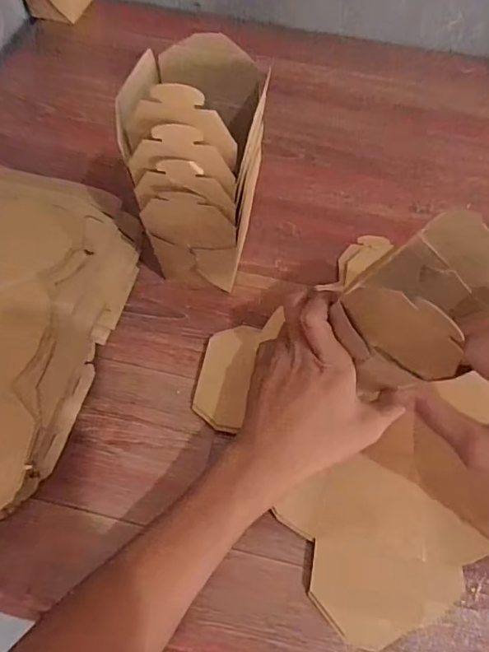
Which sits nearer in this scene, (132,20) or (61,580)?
(61,580)

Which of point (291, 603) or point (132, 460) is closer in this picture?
point (291, 603)

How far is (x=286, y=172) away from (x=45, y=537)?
0.444 meters

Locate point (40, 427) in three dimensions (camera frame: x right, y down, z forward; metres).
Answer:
(-0.143, 0.071, 0.352)

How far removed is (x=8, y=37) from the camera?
2.306 ft

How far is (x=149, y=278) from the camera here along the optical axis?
0.501 metres

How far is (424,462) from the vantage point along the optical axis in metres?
0.411

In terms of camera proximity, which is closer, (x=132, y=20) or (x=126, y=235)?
(x=126, y=235)

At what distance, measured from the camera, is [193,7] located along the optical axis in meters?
0.758

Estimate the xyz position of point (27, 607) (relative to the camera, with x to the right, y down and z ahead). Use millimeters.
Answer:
(-154, 200, 357)

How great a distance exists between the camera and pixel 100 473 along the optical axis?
0.404 m

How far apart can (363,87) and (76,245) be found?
0.450 metres

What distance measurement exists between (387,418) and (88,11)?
0.739m

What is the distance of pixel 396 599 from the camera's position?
1.185 ft

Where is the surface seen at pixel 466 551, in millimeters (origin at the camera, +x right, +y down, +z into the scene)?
(165, 168, 374)

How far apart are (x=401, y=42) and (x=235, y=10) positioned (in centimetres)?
25.0

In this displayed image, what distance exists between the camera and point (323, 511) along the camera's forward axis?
0.384m

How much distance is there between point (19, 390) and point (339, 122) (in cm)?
50.8

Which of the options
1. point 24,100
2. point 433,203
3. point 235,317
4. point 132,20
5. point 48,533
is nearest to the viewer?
point 48,533

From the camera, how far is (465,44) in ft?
2.392

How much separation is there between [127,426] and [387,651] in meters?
0.253

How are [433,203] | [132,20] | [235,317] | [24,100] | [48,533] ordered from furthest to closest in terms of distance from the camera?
1. [132,20]
2. [24,100]
3. [433,203]
4. [235,317]
5. [48,533]

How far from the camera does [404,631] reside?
0.352 m
